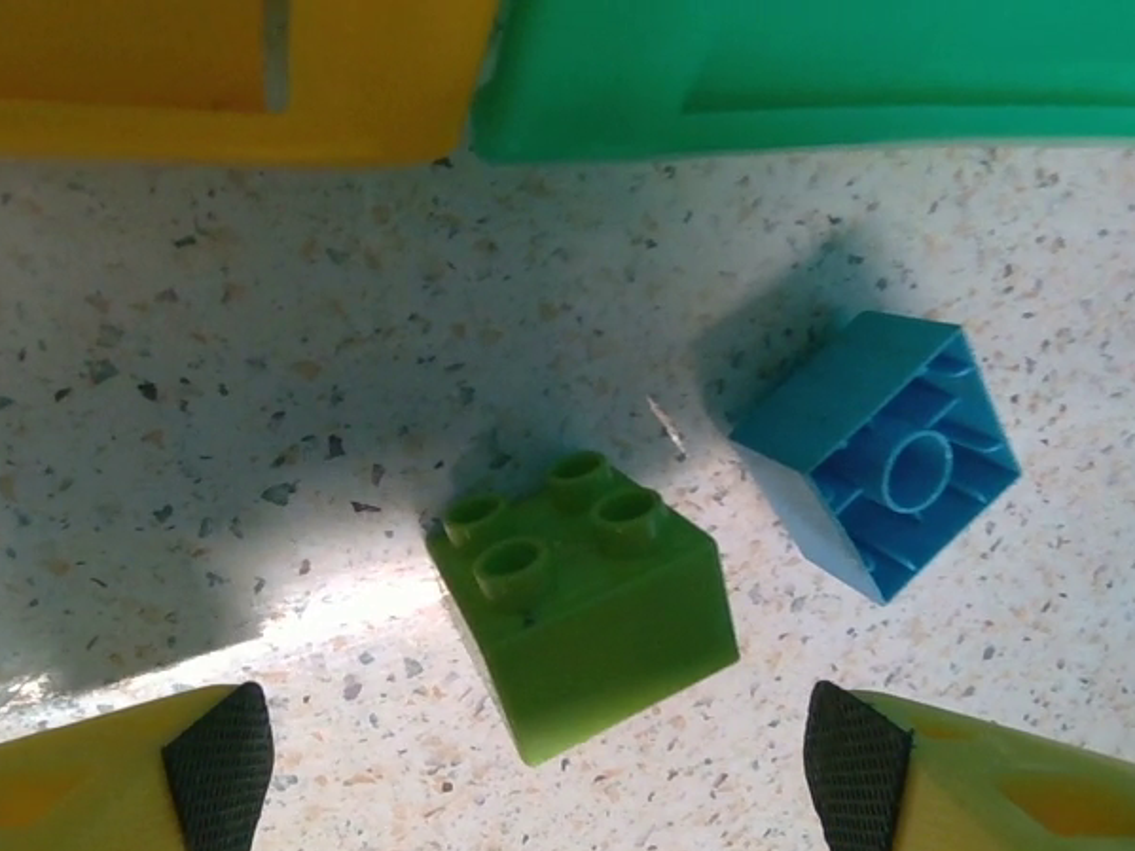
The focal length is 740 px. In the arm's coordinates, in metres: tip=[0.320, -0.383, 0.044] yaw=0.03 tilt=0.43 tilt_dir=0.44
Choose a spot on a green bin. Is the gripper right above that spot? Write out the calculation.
Green bin: pixel (775, 84)
Spot straight below the gripper: (538, 724)
Gap right in the image: about 0.019 m
Gap up in the image: about 0.072 m
Image right, in the arm's axes = (cos(yaw), sin(yaw)) = (cos(0.03), sin(0.03)) = (1.000, 0.030)
Image up, in the arm's axes = (-sin(yaw), cos(yaw)) = (-0.030, 1.000)
Move = gap right * image right + gap up * image up = 0.019 * (1.000, 0.030) + 0.072 * (-0.030, 1.000) = (0.017, 0.073) m
Goal = tip + move = (0.320, -0.383) + (0.017, 0.073) = (0.337, -0.310) m
Length of the move = sqrt(0.017^2 + 0.073^2) = 0.075 m
Lined up (within 0.02 m)? 0.075 >= 0.02, so no
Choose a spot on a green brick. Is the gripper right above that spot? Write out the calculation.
Green brick: pixel (575, 597)
Spot straight below the gripper: (538, 724)
Gap right in the image: about 0.004 m
Gap up in the image: about 0.018 m
Image right, in the arm's axes = (cos(yaw), sin(yaw)) = (cos(0.03), sin(0.03)) = (1.000, 0.030)
Image up, in the arm's axes = (-sin(yaw), cos(yaw)) = (-0.030, 1.000)
Move = gap right * image right + gap up * image up = 0.004 * (1.000, 0.030) + 0.018 * (-0.030, 1.000) = (0.003, 0.018) m
Goal = tip + move = (0.320, -0.383) + (0.003, 0.018) = (0.323, -0.365) m
Length of the move = sqrt(0.003^2 + 0.018^2) = 0.018 m
Lined up (within 0.02 m)? 0.018 < 0.02, so yes
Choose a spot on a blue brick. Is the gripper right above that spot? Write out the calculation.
Blue brick: pixel (880, 457)
Spot straight below the gripper: (538, 724)
Gap right in the image: about 0.057 m
Gap up in the image: about 0.027 m
Image right, in the arm's axes = (cos(yaw), sin(yaw)) = (cos(0.03), sin(0.03)) = (1.000, 0.030)
Image up, in the arm's axes = (-sin(yaw), cos(yaw)) = (-0.030, 1.000)
Move = gap right * image right + gap up * image up = 0.057 * (1.000, 0.030) + 0.027 * (-0.030, 1.000) = (0.056, 0.029) m
Goal = tip + move = (0.320, -0.383) + (0.056, 0.029) = (0.376, -0.354) m
Length of the move = sqrt(0.056^2 + 0.029^2) = 0.063 m
Lined up (within 0.02 m)? 0.063 >= 0.02, so no
